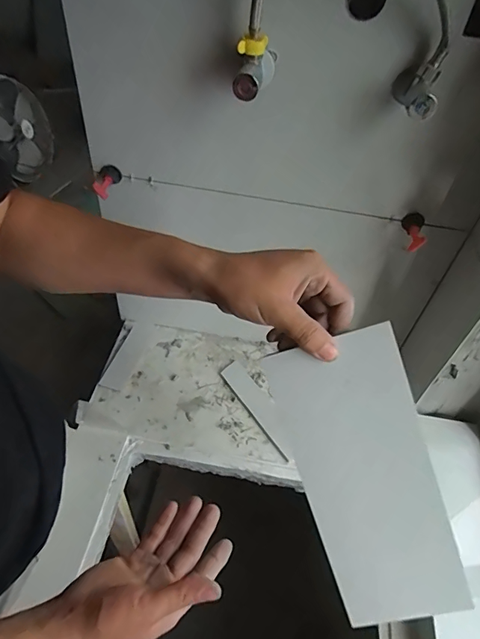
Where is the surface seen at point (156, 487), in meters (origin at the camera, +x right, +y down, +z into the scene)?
(-0.301, 0.606, 1.564)

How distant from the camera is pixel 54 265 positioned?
444 mm

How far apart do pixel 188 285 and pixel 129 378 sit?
50.4 cm

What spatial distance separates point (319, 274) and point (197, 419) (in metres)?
0.501

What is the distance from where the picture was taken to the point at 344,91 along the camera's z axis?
0.570 m

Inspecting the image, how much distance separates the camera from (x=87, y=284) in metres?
0.451

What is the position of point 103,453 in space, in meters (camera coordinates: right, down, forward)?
(-0.238, 0.234, 0.756)

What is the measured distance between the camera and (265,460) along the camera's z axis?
0.769 m

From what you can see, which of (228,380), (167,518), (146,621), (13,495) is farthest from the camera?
(228,380)

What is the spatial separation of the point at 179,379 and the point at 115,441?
17.1 centimetres

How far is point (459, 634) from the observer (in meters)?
0.577

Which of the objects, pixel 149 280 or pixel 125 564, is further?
pixel 125 564

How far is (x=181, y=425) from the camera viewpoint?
808mm

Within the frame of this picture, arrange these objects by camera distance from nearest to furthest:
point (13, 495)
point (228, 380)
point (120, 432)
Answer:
point (13, 495), point (120, 432), point (228, 380)

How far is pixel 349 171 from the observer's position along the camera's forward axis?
64.7 centimetres

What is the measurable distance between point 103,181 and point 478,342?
63.1cm

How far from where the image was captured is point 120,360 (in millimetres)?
893

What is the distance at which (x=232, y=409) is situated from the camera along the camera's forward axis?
2.736 feet

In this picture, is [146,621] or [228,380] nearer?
[146,621]

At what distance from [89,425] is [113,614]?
417 millimetres

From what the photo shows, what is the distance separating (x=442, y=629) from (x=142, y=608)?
16.95 inches

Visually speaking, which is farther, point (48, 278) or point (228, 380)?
point (228, 380)

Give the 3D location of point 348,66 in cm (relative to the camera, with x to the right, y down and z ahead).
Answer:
(13.6, -31.8, 54.3)
